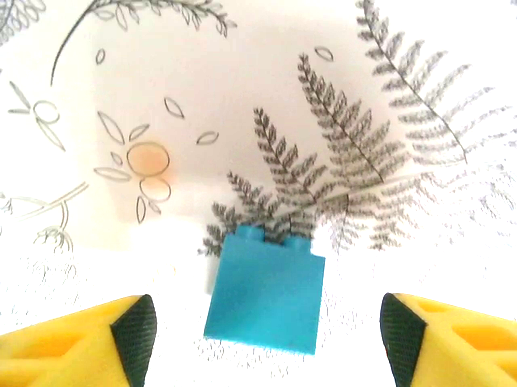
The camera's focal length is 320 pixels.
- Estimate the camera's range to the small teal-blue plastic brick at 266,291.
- 3.6 inches
